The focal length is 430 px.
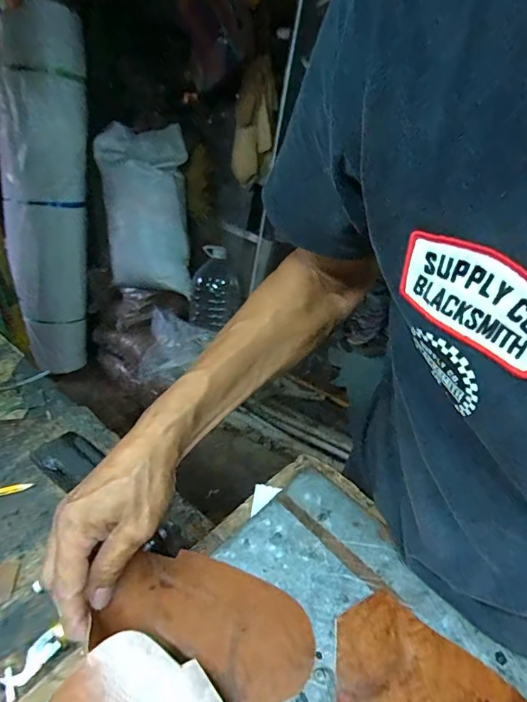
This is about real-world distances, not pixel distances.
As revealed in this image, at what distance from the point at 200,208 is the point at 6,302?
1042mm

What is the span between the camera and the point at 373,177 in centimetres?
21.0

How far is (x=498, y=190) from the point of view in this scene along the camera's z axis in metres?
0.18

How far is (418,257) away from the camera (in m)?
0.21

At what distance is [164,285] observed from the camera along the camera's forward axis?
1.79 m

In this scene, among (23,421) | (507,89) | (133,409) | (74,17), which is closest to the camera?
(507,89)

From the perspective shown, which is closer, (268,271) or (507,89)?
(507,89)

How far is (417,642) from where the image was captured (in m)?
0.31

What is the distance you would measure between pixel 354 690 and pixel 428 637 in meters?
0.07

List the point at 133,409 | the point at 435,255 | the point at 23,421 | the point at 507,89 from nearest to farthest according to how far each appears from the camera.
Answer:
the point at 507,89 < the point at 435,255 < the point at 23,421 < the point at 133,409

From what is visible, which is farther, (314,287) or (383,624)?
(314,287)

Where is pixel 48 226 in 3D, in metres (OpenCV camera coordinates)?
(-0.834, -0.486, 1.694)

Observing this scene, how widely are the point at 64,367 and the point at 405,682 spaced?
187.8 cm

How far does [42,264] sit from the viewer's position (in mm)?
1675

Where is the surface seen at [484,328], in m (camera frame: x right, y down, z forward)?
(0.104, -0.011, 0.201)

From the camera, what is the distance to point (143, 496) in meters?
0.30

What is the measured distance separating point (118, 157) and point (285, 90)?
0.76 metres

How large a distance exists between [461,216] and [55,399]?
0.55 meters

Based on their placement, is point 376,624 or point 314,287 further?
point 314,287

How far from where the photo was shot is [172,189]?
1.76 metres

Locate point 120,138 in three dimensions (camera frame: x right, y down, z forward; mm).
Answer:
(-575, -856, 1752)

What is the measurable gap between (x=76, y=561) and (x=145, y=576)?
7.0 cm

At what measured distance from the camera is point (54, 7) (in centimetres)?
129.8
